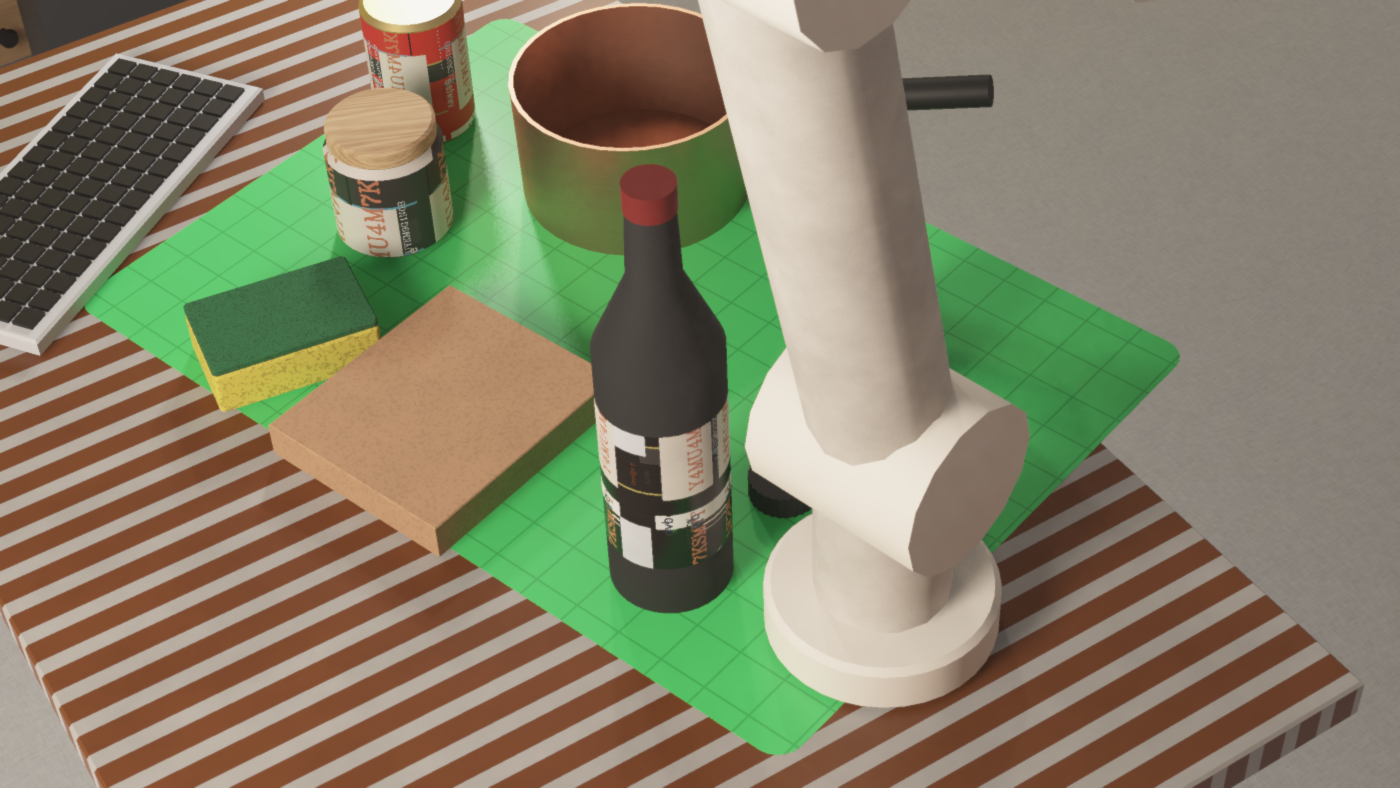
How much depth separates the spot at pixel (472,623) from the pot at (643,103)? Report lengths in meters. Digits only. 0.34
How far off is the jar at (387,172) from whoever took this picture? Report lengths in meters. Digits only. 1.58
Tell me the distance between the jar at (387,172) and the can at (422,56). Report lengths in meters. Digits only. 0.12
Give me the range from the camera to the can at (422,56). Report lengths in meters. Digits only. 1.67
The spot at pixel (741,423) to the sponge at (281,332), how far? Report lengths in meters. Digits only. 0.31
